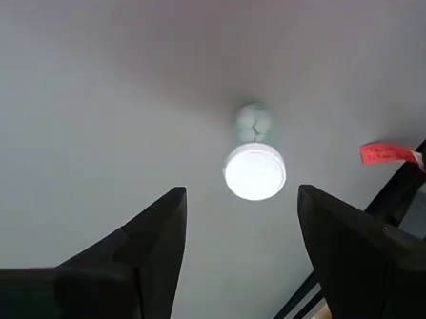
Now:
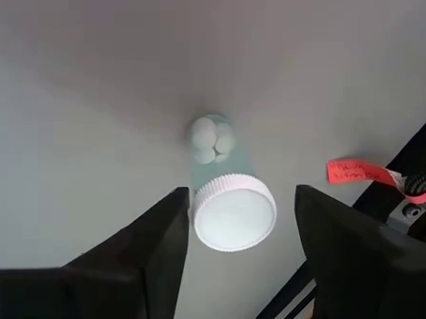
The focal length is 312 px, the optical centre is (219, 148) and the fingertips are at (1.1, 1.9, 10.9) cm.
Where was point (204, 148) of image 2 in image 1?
[245, 128]
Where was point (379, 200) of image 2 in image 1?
[410, 177]
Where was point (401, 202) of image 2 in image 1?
out of view
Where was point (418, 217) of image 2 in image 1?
out of view
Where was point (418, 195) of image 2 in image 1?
out of view
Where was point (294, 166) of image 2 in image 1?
[328, 150]
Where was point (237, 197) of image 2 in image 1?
[256, 157]
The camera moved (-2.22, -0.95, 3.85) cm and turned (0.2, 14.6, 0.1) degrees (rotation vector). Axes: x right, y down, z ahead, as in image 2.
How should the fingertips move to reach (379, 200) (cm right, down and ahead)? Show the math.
Same point in image 1: (410, 177)
Lens distortion: small
Corrected for the turn = (410, 177) rotated by (-0.2, -14.6, -0.1) degrees = (314, 175)
Parallax in x = 314 - 379 = -65 px
Pixels from centre = 314 - 219 = 95 px
Depth = (focal length × move right - pixels from centre × move ahead) / parallax = (312 × (-2.22) - 95 × 3.85) / (-65) = (-692.64 - 365.75) / (-65) = -1058.39 / (-65) = 16.3 cm
Right of the camera = (x - centre x) × depth / focal length = (379 - 219) × 16.3 / 312 = 8.4 cm
Down from the camera = (y - centre y) × depth / focal length = (200 - 148) × 16.3 / 312 = 2.7 cm
Offset = (right, down, depth) - fingertips = (8.4, 2.7, 16.3) - (1.1, 1.9, 10.9) = (7.3, 0.8, 5.4) cm
Would the fingertips close on that exact spot? no
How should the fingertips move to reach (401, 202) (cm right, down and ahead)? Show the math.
Same point in image 1: out of view, so can't triangulate
Depth by eye ≈ 15.8 cm
Right of the camera = (x - centre x) × depth / focal length = (401 - 219) × 15.8 / 312 = 9.2 cm
Down from the camera = (y - centre y) × depth / focal length = (202 - 148) × 15.8 / 312 = 2.7 cm
Offset = (right, down, depth) - fingertips = (9.2, 2.7, 15.8) - (1.1, 1.9, 10.9) = (8.1, 0.8, 4.9) cm
Would the fingertips close on that exact spot? no
